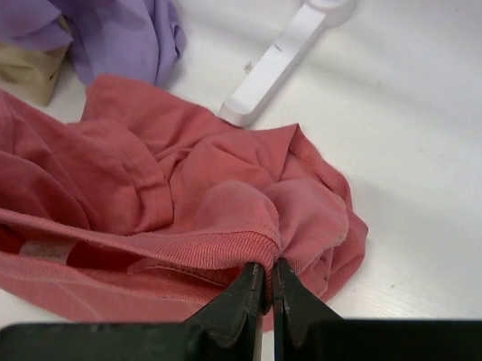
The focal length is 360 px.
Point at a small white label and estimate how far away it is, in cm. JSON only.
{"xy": [55, 250], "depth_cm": 18.2}
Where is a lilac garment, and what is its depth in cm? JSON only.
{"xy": [127, 38], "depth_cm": 37.5}
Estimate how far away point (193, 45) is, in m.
0.403
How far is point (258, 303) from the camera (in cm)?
10.6
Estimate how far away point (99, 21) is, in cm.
38.6
